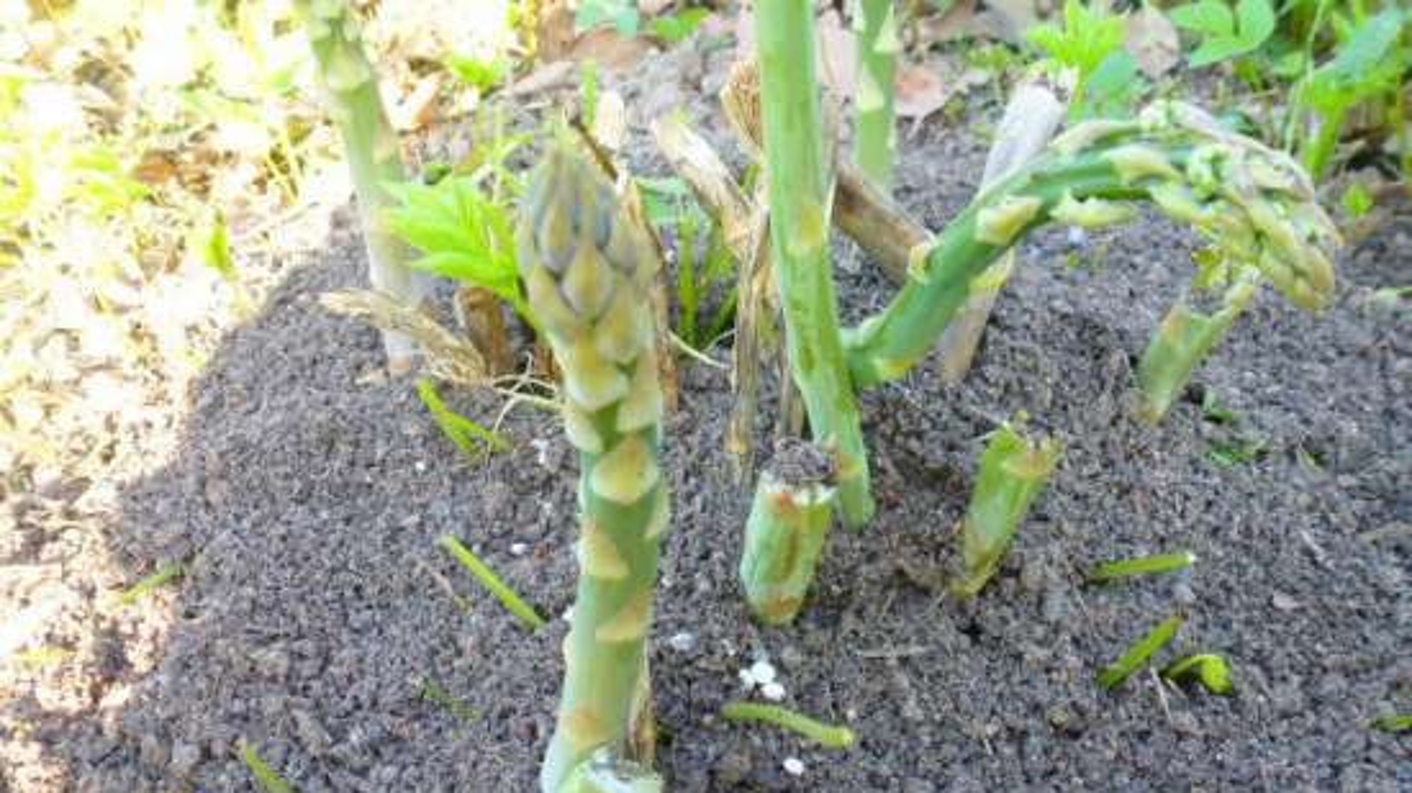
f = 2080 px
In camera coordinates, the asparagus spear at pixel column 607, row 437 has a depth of 408 millimeters.
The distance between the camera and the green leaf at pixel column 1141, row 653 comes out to 516 millimeters.
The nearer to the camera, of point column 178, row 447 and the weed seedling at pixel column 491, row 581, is the weed seedling at pixel column 491, row 581.
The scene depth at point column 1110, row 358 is 579 millimeters.
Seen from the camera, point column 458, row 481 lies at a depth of 572 millimeters.
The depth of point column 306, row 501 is 579 millimeters.
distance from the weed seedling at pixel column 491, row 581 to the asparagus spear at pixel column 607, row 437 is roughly 130 millimeters
